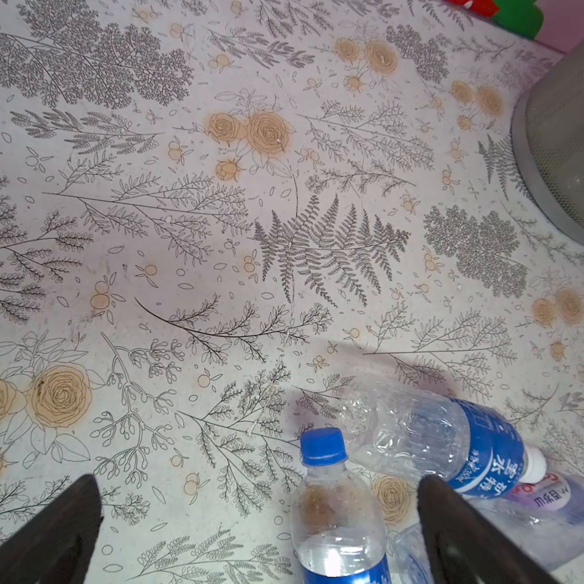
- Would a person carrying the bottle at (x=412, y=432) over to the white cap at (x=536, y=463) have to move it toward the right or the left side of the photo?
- right
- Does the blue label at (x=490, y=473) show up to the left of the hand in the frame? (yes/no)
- no
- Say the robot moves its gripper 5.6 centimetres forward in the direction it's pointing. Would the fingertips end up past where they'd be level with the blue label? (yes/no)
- no
